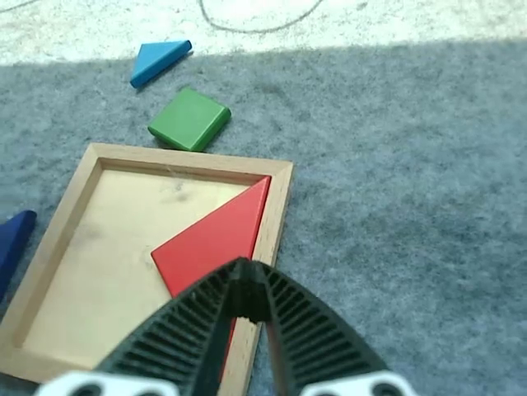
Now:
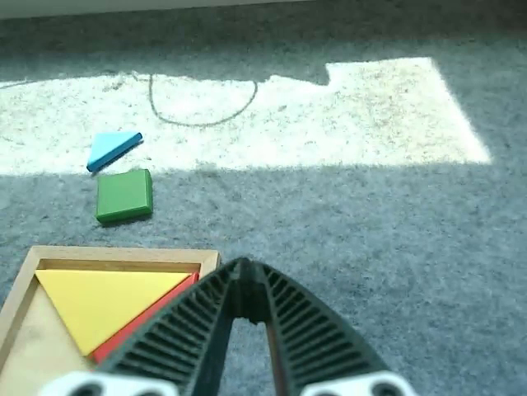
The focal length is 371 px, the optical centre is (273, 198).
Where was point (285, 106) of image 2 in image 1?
[365, 4]
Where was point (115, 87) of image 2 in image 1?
out of view
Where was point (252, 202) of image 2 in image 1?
[324, 122]
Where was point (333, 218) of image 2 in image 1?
[432, 141]
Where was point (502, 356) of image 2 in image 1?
out of view
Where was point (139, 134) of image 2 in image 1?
[188, 44]
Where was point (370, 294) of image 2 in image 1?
[485, 239]
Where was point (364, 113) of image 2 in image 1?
[472, 8]
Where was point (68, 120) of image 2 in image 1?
[110, 30]
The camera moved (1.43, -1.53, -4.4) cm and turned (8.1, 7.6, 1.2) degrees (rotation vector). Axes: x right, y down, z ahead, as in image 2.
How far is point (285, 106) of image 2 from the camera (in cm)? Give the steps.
Same point in image 1: (365, 4)
Lens distortion: small
Without the rotation = (365, 4) rotated by (-8.1, -7.6, -1.2) degrees = (307, 69)
Disparity in y = 69 − 106 = -37 px
Pixels from centre = 69 − 198 = -129 px
Depth = (focal length × move down − pixels from centre × move ahead) ÷ disparity = (371 × (-1.53) − (-129) × (-4.4)) ÷ (-37) = (-567.63 − 567.6) ÷ (-37) = -1135.23 ÷ (-37) = 30.7 cm
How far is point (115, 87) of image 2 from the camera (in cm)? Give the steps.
Same point in image 1: out of view, so can't triangulate
Depth ≈ 33.5 cm
